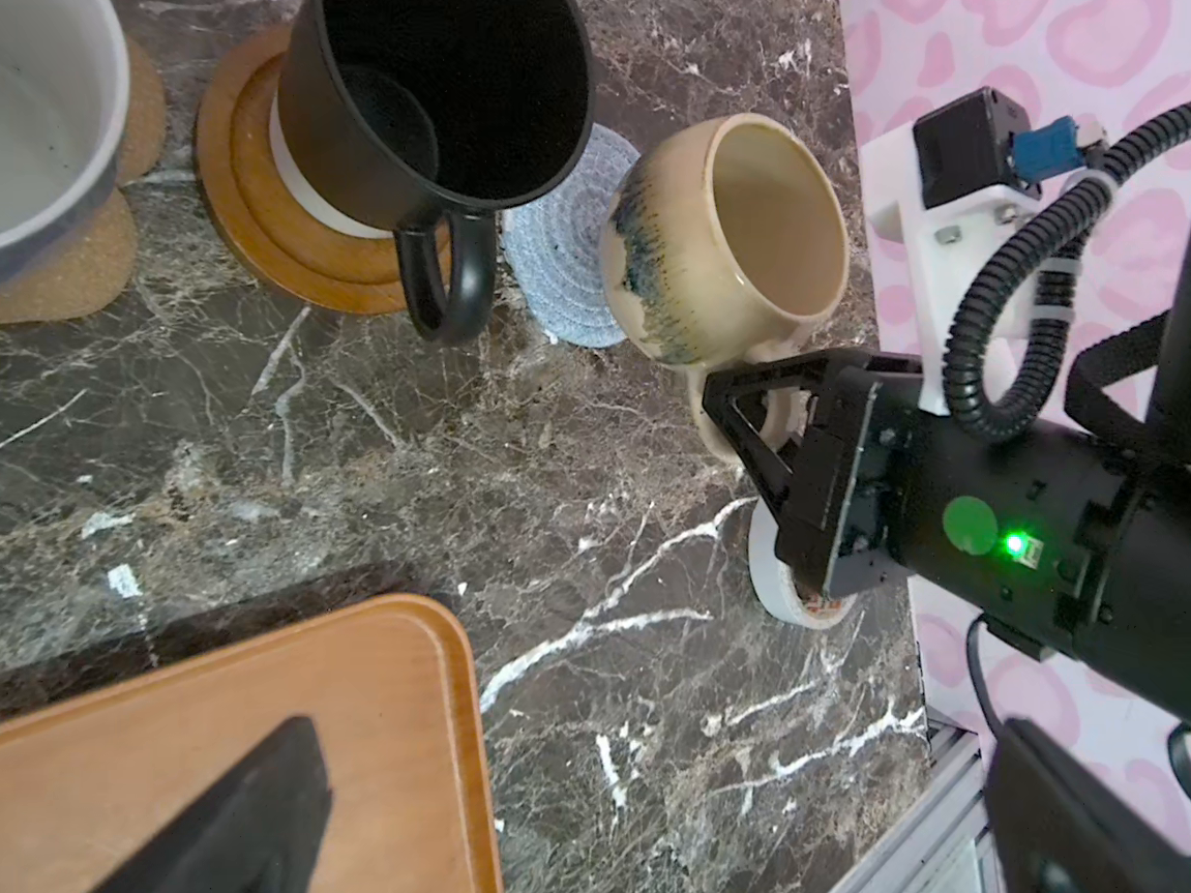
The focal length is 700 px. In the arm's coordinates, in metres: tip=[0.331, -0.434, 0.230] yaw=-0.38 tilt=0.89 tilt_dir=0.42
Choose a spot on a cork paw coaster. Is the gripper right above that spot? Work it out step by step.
Cork paw coaster: pixel (79, 266)
Spot straight below the gripper: (251, 569)
Offset right in the image ≈ -0.057 m
Offset up in the image ≈ 0.096 m
Image right, in the arm's axes = (cos(yaw), sin(yaw)) = (cos(-0.38), sin(-0.38)) = (0.929, -0.371)
Image up, in the arm's axes = (-sin(yaw), cos(yaw)) = (0.371, 0.929)
Move = offset right × image right + offset up × image up = -0.057 × (0.929, -0.371) + 0.096 × (0.371, 0.929) = (-0.017, 0.110) m
Target = tip + move = (0.331, -0.434) + (-0.017, 0.110) = (0.314, -0.324) m
Distance to move = √((-0.017)² + 0.110²) = 0.111 m
Lined up (within 0.02 m)? 0.111 ≥ 0.02, so no
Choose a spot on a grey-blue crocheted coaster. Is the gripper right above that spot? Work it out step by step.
Grey-blue crocheted coaster: pixel (558, 245)
Spot straight below the gripper: (251, 569)
Offset right in the image ≈ 0.123 m
Offset up in the image ≈ 0.134 m
Image right, in the arm's axes = (cos(yaw), sin(yaw)) = (cos(-0.38), sin(-0.38)) = (0.929, -0.371)
Image up, in the arm's axes = (-sin(yaw), cos(yaw)) = (0.371, 0.929)
Move = offset right × image right + offset up × image up = 0.123 × (0.929, -0.371) + 0.134 × (0.371, 0.929) = (0.164, 0.079) m
Target = tip + move = (0.331, -0.434) + (0.164, 0.079) = (0.495, -0.355) m
Distance to move = √(0.164² + 0.079²) = 0.182 m
Lined up (within 0.02 m)? 0.182 ≥ 0.02, so no
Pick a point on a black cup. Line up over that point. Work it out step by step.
Black cup: pixel (436, 62)
Spot straight below the gripper: (251, 569)
Offset right in the image ≈ 0.042 m
Offset up in the image ≈ 0.180 m
Image right, in the arm's axes = (cos(yaw), sin(yaw)) = (cos(-0.38), sin(-0.38)) = (0.929, -0.371)
Image up, in the arm's axes = (-sin(yaw), cos(yaw)) = (0.371, 0.929)
Move = offset right × image right + offset up × image up = 0.042 × (0.929, -0.371) + 0.180 × (0.371, 0.929) = (0.106, 0.152) m
Target = tip + move = (0.331, -0.434) + (0.106, 0.152) = (0.437, -0.282) m
Distance to move = √(0.106² + 0.152²) = 0.185 m
Lined up to begin with (within 0.02 m)? 0.185 ≥ 0.02, so no
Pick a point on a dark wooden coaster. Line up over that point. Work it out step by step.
Dark wooden coaster: pixel (252, 214)
Spot straight below the gripper: (251, 569)
Offset right in the image ≈ -0.009 m
Offset up in the image ≈ 0.120 m
Image right, in the arm's axes = (cos(yaw), sin(yaw)) = (cos(-0.38), sin(-0.38)) = (0.929, -0.371)
Image up, in the arm's axes = (-sin(yaw), cos(yaw)) = (0.371, 0.929)
Move = offset right × image right + offset up × image up = -0.009 × (0.929, -0.371) + 0.120 × (0.371, 0.929) = (0.036, 0.115) m
Target = tip + move = (0.331, -0.434) + (0.036, 0.115) = (0.367, -0.319) m
Distance to move = √(0.036² + 0.115²) = 0.121 m
Lined up to begin with (within 0.02 m)? 0.121 ≥ 0.02, so no
